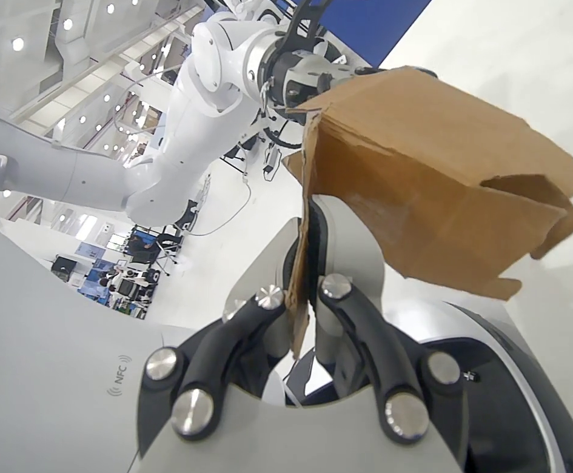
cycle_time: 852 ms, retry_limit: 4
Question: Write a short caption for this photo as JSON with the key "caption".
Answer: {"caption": "A robot gripper pinches the edge of an open cardboard box, with a white robot arm in view"}

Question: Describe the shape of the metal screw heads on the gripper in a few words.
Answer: Round, like small discs

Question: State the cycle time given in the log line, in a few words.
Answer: 852 ms

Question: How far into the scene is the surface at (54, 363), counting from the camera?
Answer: Somewhere near 0.249 metres.

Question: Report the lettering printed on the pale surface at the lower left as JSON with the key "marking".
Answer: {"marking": "NFC"}

